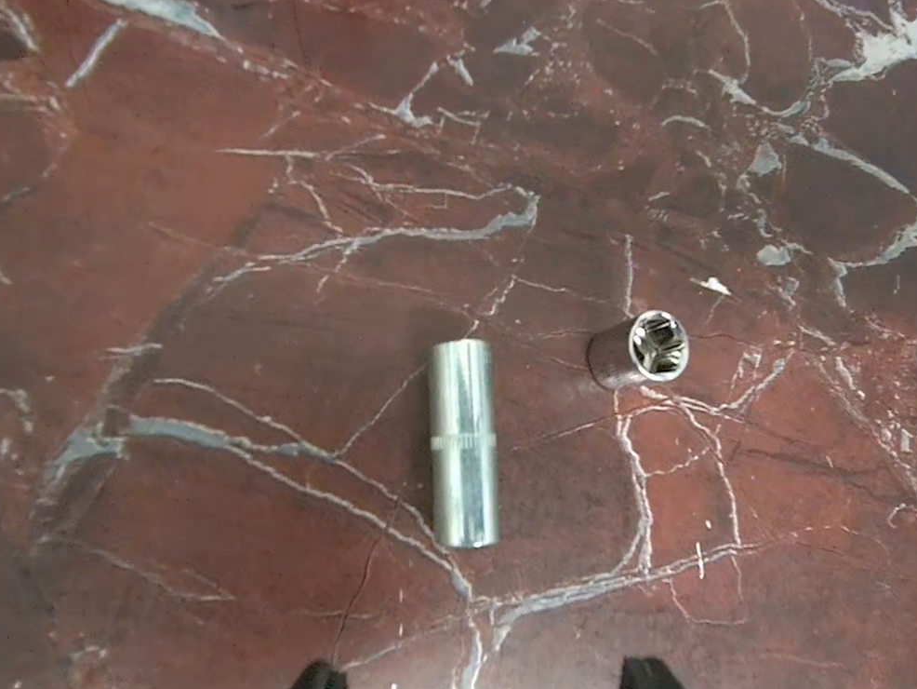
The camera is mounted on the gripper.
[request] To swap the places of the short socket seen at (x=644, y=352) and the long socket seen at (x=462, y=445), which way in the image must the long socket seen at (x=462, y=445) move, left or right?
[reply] right
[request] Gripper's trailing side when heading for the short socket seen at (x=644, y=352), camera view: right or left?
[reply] left
